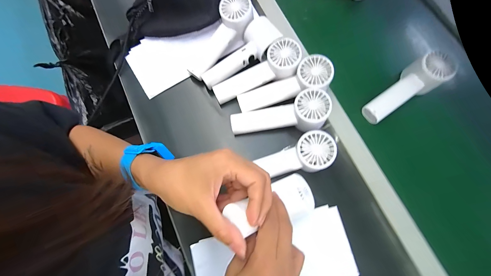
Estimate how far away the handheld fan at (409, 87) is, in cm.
37.0
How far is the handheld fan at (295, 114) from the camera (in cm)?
35.0
